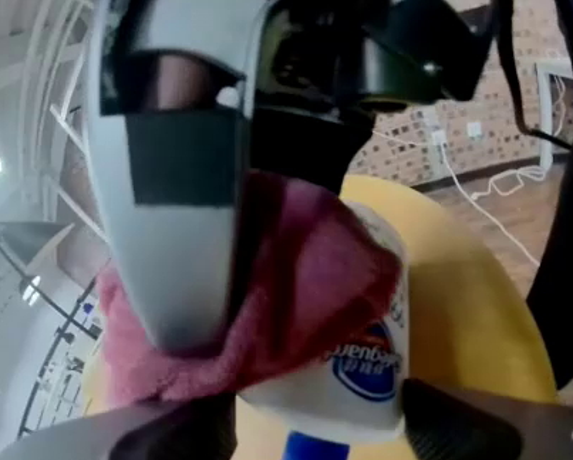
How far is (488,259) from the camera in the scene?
0.406 ft

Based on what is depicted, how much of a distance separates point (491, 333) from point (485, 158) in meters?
1.597

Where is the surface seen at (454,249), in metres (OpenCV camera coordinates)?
(0.140, 0.011, 0.148)

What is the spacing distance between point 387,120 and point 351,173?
42.1cm

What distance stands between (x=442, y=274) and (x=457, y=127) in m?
1.453

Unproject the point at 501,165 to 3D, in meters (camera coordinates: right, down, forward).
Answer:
(1.354, -0.507, 1.014)

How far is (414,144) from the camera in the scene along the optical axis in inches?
48.03

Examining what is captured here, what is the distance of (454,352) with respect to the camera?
9.4cm

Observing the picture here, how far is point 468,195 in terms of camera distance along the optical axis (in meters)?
1.074

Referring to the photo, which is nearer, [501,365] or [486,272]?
[501,365]

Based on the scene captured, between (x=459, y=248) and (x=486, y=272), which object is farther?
(x=459, y=248)

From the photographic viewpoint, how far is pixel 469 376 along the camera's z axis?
0.257 feet

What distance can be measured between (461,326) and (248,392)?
137 mm

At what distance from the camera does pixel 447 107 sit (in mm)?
1020

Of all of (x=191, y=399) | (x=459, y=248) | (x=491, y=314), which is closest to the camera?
(x=191, y=399)

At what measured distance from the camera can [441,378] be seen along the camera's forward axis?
87mm

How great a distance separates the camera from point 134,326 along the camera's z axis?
0.072 meters

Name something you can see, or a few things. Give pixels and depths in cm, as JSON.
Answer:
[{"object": "soap bottle", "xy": [368, 346], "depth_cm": 7.2}]
